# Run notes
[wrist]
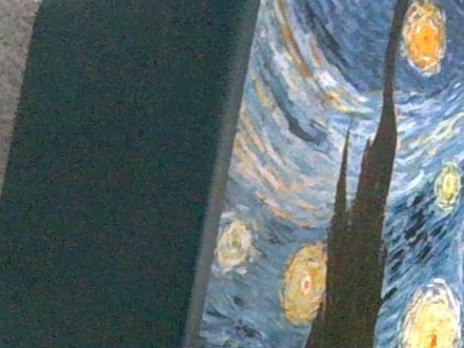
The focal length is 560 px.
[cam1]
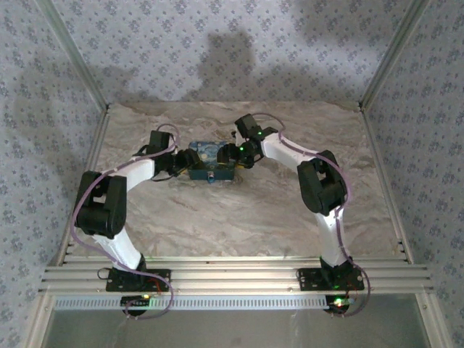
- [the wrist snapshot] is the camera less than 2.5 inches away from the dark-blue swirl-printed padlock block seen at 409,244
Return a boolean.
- false
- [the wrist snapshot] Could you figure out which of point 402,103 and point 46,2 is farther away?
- point 46,2
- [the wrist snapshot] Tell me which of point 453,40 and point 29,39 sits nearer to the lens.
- point 453,40
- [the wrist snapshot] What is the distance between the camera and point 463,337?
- about 4.5 inches
